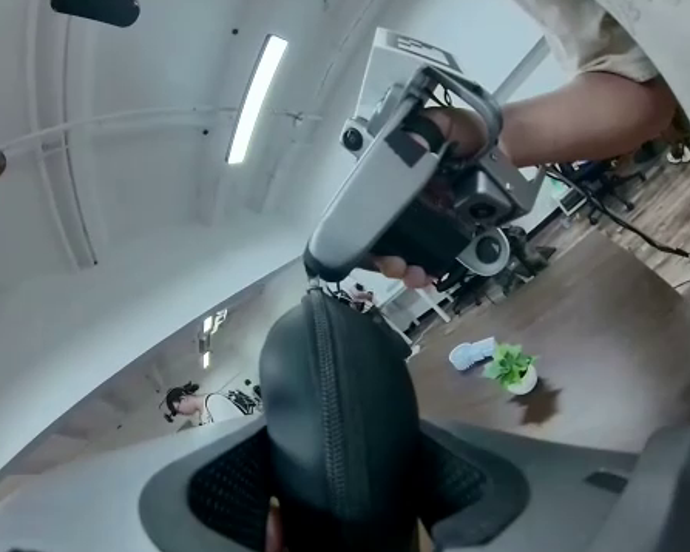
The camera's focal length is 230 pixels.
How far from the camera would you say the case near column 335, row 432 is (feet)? Its depth is about 0.2 ft.
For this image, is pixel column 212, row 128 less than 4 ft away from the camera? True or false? False.
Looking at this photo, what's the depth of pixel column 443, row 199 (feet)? I'd estimate 0.5 ft.
